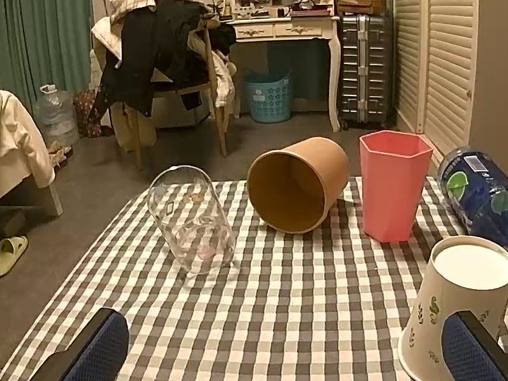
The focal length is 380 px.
**Question:** Is the horizontal gap from the pink cup located at (x=392, y=183) to the left edge bigger than half the image width?
**Answer:** yes

**Question:** Where would you grab the blue plastic bottle located at (x=485, y=196), its right or left side, to pull it out toward the nearest side edge of the image?
**Answer:** right

**Question:** To line the pink cup located at (x=392, y=183) up horizontally with the blue plastic bottle located at (x=485, y=196) in the image, which way should it not slide, left or right?
**Answer:** left

